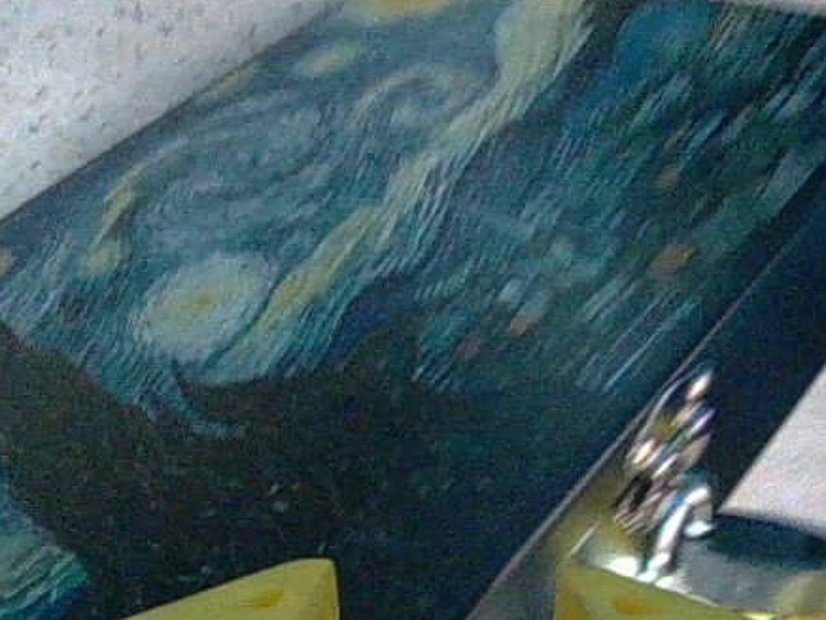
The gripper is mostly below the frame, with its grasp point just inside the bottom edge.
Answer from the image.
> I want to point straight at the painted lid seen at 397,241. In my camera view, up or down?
Up.
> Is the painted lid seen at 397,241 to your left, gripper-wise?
Yes.
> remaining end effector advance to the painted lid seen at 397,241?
About 7.6 cm.
